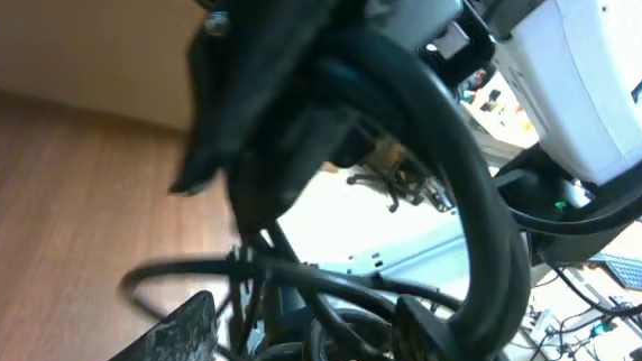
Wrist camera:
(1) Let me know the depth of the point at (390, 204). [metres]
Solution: about 2.737 m
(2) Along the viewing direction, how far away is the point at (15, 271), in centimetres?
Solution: about 41.5 cm
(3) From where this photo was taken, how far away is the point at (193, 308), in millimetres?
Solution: about 79 mm
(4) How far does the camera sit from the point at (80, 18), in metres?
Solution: about 0.632 m
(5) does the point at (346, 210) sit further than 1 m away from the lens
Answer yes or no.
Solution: yes
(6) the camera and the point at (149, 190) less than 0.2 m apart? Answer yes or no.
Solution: no
